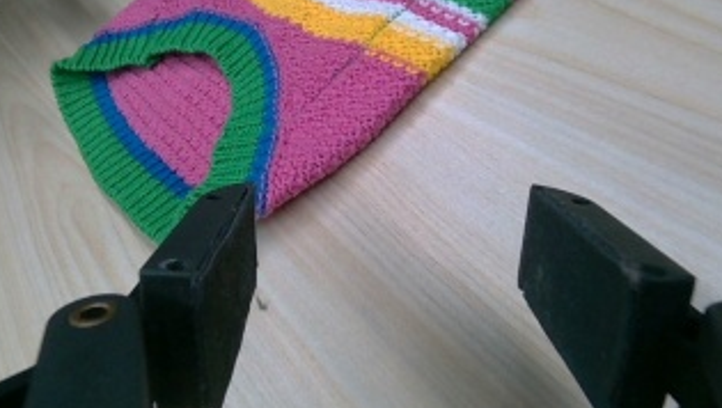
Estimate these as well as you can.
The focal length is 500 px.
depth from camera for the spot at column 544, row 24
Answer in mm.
167 millimetres
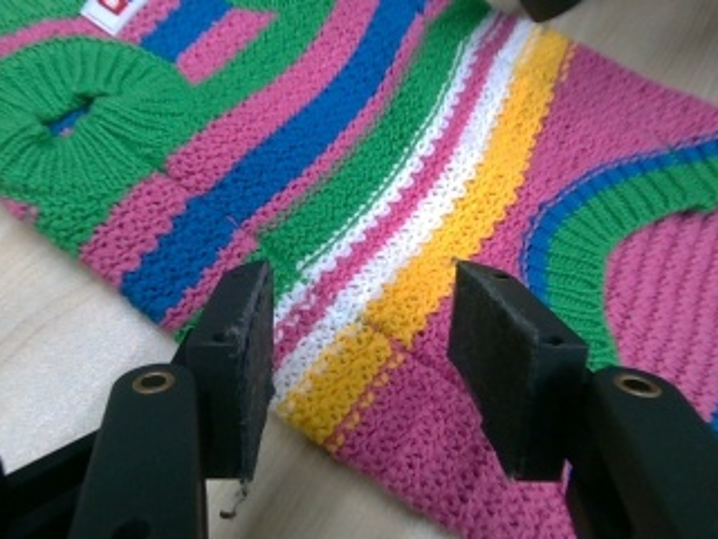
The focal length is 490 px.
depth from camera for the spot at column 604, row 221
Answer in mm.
150 millimetres
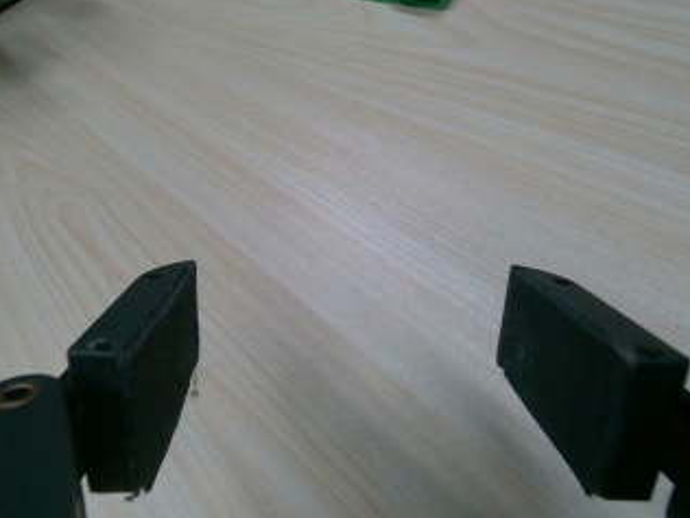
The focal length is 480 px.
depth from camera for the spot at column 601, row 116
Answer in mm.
165 millimetres
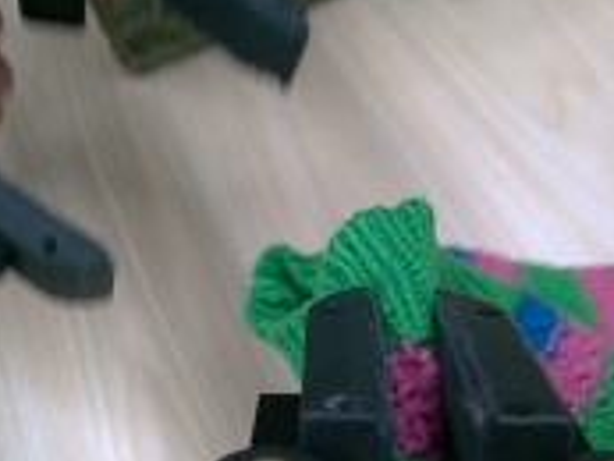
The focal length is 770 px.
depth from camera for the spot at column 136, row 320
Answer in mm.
260 millimetres
